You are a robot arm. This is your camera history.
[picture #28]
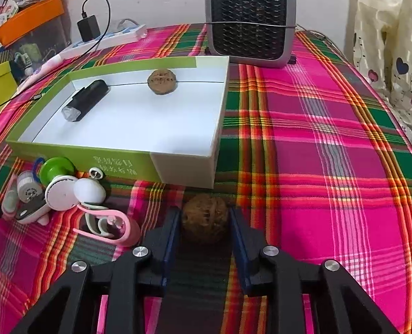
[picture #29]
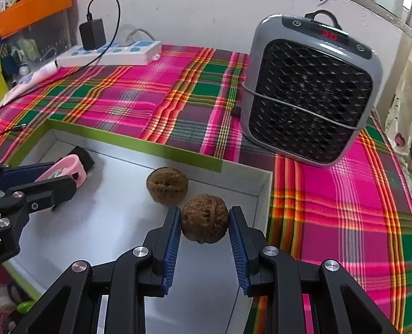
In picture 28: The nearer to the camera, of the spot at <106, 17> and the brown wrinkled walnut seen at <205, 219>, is the brown wrinkled walnut seen at <205, 219>.
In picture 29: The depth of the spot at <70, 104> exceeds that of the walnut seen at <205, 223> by 14.1cm.
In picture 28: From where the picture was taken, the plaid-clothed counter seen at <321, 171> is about 14.5cm away.
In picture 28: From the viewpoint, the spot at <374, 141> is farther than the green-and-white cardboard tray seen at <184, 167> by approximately 3.5cm.
